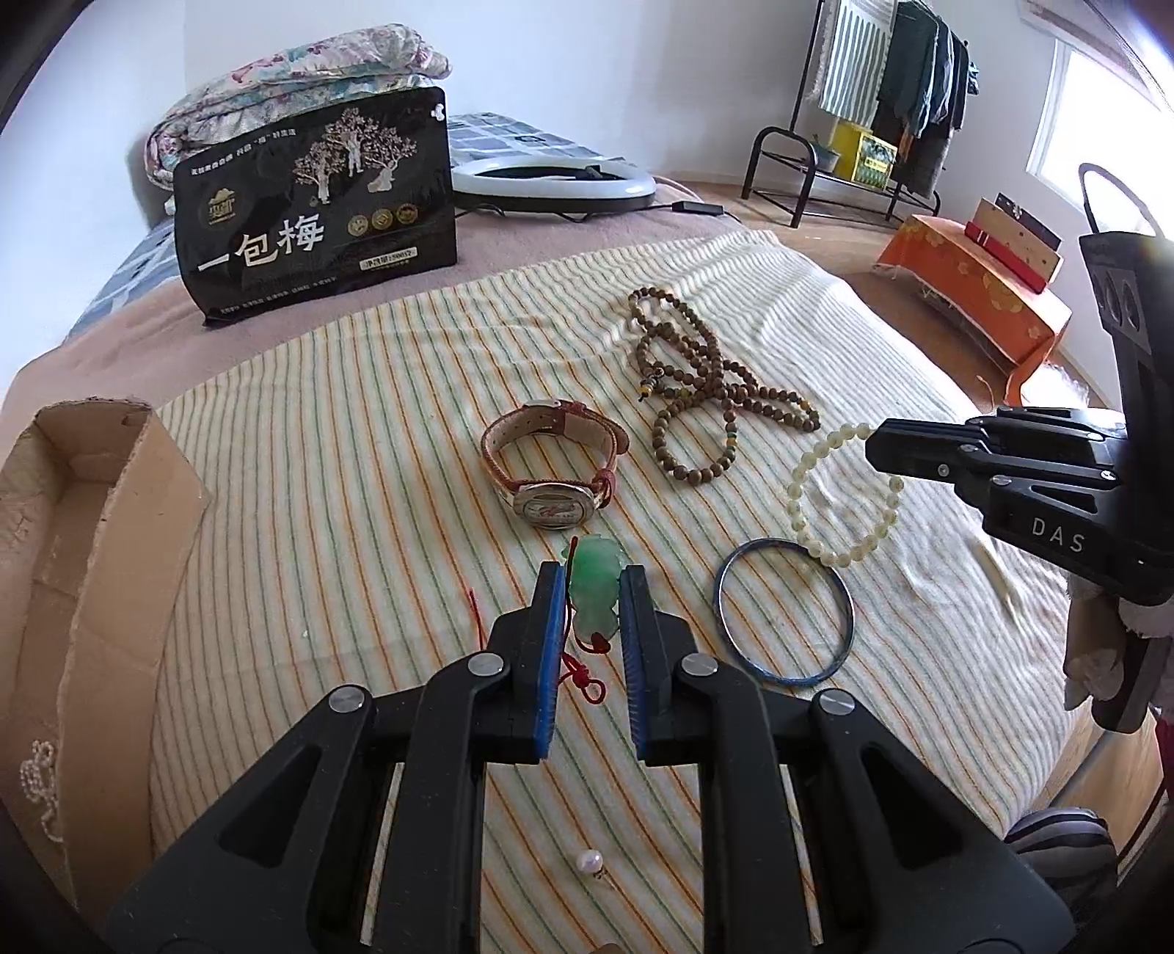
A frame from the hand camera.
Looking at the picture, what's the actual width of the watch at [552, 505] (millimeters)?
I'd put it at 62 millimeters.
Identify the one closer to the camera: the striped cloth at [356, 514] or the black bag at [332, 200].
It looks like the striped cloth is nearer.
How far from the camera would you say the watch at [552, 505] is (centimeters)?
17.9 centimeters.
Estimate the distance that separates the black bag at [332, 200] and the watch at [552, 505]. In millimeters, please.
Just about 293 millimeters.
